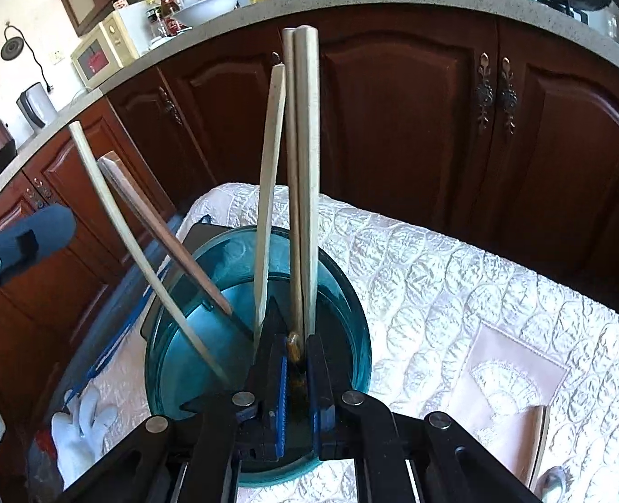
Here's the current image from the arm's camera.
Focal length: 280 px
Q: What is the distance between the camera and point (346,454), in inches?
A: Roughly 2.5 in from the viewpoint.
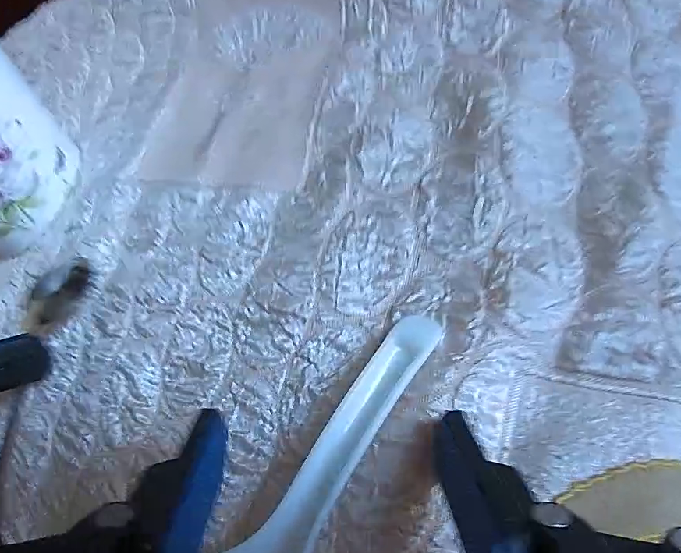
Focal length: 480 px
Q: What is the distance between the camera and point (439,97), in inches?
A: Roughly 7.2 in from the viewpoint.
